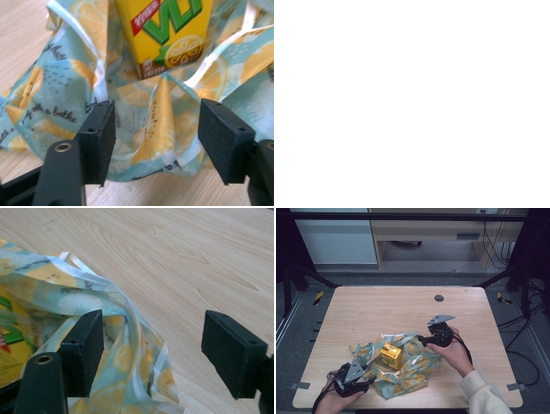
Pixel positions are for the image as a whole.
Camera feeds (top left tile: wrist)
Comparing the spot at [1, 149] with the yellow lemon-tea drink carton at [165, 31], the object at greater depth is the spot at [1, 149].
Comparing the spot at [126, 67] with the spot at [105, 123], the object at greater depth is the spot at [126, 67].
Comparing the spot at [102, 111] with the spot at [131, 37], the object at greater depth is the spot at [131, 37].
